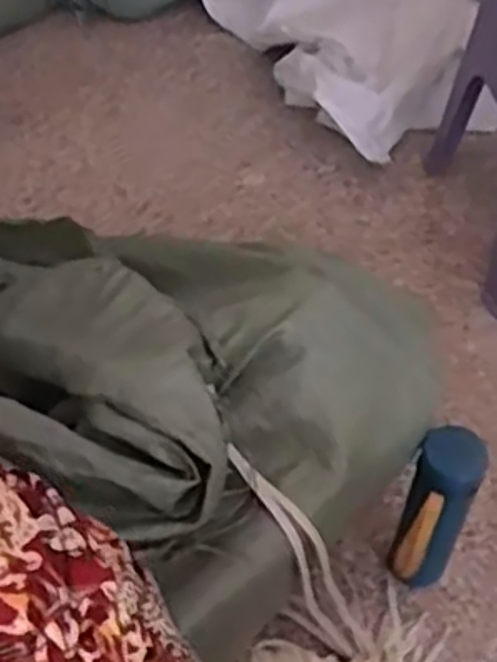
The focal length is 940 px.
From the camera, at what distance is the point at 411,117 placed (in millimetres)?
1405

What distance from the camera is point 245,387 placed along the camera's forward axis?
2.525 ft

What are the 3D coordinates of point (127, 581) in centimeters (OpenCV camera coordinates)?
(-4.0, 8.3, 31.3)

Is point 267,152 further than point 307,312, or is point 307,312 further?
point 267,152

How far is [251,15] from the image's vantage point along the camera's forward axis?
1484 mm

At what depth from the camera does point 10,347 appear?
77.7cm

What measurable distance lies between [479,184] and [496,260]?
214 mm

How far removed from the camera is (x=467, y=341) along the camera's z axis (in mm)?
1197

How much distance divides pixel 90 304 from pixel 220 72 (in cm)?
82.3

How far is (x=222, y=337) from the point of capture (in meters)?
0.78

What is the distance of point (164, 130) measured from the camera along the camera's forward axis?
1434mm

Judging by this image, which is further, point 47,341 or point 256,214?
point 256,214

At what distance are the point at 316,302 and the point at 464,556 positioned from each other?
0.38m

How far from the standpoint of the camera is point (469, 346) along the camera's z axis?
3.913 feet

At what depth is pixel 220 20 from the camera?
1.50 meters

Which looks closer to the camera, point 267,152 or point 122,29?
point 267,152

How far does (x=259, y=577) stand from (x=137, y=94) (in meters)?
0.91

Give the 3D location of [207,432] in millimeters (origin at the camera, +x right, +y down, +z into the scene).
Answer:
(-29, 73, 678)

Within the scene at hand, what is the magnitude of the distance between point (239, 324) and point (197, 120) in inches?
29.05

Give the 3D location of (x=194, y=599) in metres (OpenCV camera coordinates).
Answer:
(-0.041, 0.204, 0.712)

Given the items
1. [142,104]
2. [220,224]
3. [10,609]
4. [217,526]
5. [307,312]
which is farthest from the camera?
[142,104]

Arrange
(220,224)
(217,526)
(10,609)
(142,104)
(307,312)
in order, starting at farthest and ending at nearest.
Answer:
1. (142,104)
2. (220,224)
3. (307,312)
4. (217,526)
5. (10,609)

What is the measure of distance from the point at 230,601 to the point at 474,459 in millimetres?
261
